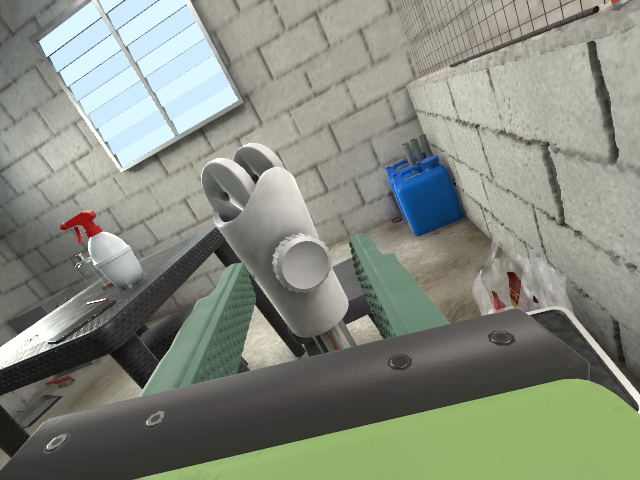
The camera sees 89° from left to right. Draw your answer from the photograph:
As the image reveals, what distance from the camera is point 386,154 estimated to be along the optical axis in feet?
7.52

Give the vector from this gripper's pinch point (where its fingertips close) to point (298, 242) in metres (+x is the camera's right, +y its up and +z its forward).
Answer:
(-0.002, 0.015, -0.001)

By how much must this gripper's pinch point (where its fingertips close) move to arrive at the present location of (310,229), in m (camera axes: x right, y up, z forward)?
(0.004, 0.023, 0.033)

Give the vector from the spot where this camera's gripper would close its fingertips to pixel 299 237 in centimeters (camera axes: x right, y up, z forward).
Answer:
(-0.1, 1.7, 0.0)

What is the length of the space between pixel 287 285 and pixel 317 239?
0.03 metres

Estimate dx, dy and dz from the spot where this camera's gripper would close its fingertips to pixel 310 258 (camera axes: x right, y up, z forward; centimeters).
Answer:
(0.5, 0.5, 0.4)

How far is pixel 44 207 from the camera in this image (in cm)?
268.1

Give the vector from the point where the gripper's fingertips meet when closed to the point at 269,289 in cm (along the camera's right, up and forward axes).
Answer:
(-2.4, -1.7, 3.7)

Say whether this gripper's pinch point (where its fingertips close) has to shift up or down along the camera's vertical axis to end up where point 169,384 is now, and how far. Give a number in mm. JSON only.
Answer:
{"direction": "down", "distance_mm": 25}

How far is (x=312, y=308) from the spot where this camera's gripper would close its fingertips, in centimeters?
4.8

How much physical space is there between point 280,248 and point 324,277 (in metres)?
0.03

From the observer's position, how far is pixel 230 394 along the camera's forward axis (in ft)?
0.22

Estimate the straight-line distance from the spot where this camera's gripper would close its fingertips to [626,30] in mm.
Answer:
575

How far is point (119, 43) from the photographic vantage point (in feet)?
6.97

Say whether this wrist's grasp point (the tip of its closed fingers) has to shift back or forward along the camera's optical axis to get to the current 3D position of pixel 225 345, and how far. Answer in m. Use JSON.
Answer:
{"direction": "back", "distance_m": 0.062}

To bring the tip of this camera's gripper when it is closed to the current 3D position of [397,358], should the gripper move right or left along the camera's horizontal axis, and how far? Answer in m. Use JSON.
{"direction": "right", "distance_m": 0.026}

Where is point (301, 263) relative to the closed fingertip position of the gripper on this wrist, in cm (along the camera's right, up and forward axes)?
(0.0, 0.3, 0.3)

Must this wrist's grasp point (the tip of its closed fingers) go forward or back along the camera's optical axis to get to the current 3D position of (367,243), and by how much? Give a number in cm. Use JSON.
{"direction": "back", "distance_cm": 2.2}

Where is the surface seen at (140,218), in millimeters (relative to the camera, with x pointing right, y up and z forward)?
(-1446, 173, 2643)

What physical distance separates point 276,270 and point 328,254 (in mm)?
32
